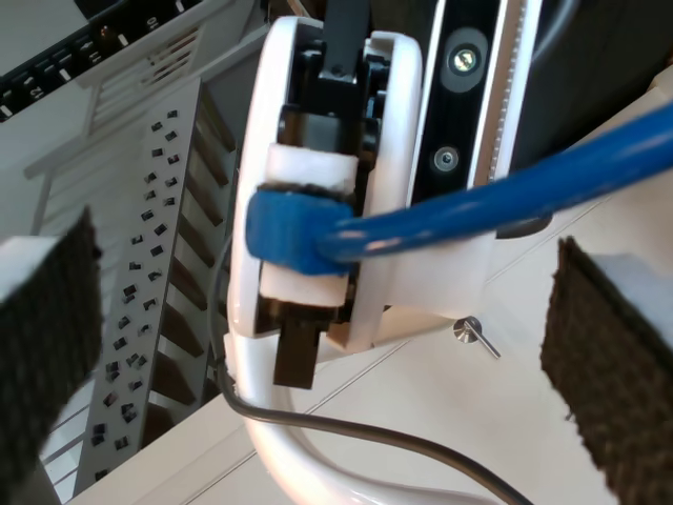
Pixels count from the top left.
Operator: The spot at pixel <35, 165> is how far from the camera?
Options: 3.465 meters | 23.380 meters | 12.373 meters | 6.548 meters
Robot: 3.465 meters
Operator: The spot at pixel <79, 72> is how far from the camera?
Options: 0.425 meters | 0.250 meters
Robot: 0.425 meters
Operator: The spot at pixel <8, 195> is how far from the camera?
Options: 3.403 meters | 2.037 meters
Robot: 3.403 meters
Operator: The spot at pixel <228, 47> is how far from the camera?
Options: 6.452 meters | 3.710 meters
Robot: 3.710 meters
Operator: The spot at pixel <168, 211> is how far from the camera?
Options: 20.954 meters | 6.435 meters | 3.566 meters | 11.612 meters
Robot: 3.566 meters
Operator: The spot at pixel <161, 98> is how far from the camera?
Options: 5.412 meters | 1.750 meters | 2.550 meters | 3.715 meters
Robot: 3.715 meters
